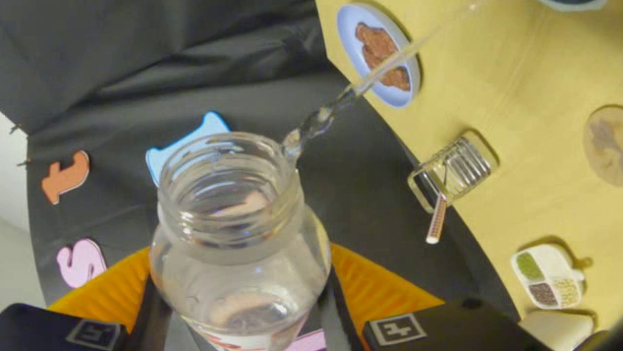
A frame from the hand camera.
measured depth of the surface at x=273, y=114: 83.5 centimeters.
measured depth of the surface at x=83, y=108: 109.7 centimeters.
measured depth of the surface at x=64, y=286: 79.6 centimeters.
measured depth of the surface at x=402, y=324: 8.3 centimeters.
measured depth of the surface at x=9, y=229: 194.5 centimeters.
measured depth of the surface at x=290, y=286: 10.5 centimeters.
